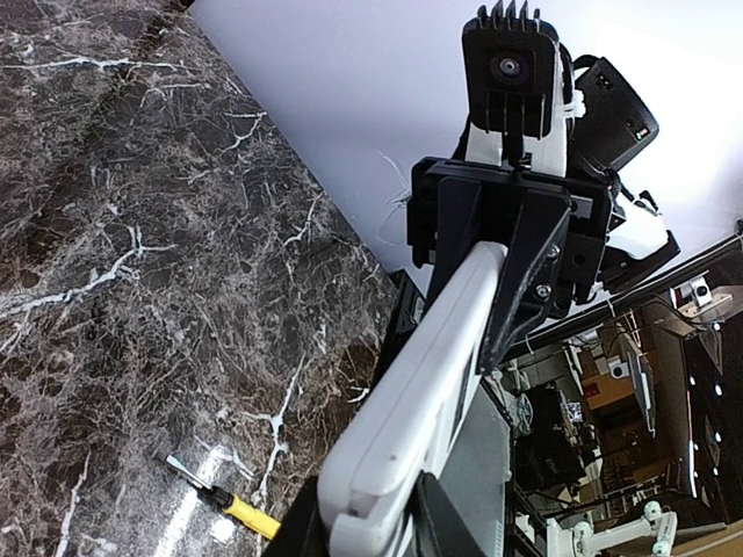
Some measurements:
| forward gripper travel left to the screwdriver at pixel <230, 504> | 119 millimeters |
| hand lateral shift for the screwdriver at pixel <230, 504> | 112 millimeters left |
